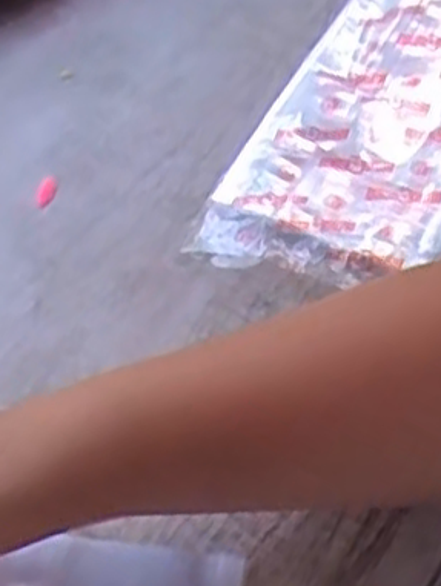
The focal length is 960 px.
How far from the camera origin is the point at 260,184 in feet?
1.390

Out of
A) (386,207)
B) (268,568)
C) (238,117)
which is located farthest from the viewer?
(238,117)

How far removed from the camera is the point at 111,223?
0.426 metres

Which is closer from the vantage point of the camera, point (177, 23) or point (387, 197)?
point (387, 197)

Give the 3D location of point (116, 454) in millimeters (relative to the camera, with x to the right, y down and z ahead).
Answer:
(-29, 45, 264)

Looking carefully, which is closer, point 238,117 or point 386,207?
point 386,207

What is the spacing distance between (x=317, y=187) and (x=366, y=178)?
0.022 metres

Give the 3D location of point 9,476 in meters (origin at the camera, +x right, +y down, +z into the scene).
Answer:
(-0.058, 0.050, 0.259)

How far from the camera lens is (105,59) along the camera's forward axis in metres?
0.489

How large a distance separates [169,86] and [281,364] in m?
0.231

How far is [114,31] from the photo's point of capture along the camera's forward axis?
19.65 inches

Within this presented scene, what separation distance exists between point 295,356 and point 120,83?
242mm

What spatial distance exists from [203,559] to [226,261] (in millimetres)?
127

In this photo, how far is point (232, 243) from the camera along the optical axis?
405 millimetres

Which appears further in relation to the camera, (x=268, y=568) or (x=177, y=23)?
(x=177, y=23)

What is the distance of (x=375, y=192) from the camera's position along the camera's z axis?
418mm

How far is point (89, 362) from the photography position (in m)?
0.389

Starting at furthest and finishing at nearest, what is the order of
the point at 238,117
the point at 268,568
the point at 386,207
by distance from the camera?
the point at 238,117, the point at 386,207, the point at 268,568

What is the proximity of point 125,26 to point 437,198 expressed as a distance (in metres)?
0.189

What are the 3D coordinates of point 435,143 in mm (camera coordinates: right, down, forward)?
(95, -66, 435)

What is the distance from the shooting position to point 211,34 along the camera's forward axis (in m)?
0.498

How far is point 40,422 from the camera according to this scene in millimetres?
266

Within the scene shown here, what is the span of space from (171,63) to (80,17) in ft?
0.193
